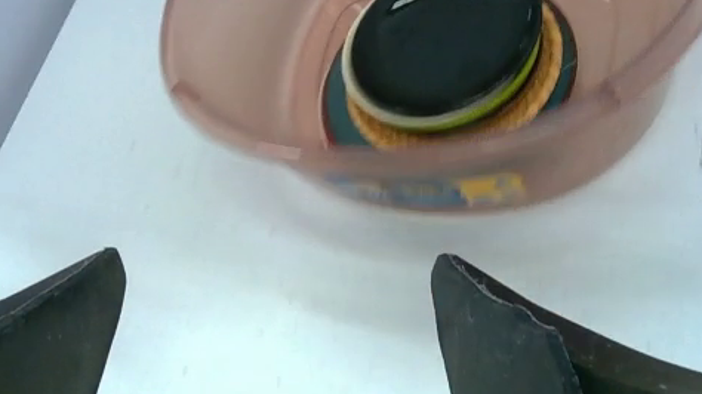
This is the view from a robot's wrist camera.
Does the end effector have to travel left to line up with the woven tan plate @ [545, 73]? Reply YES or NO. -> NO
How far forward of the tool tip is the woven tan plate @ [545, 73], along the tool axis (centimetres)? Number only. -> 27.0
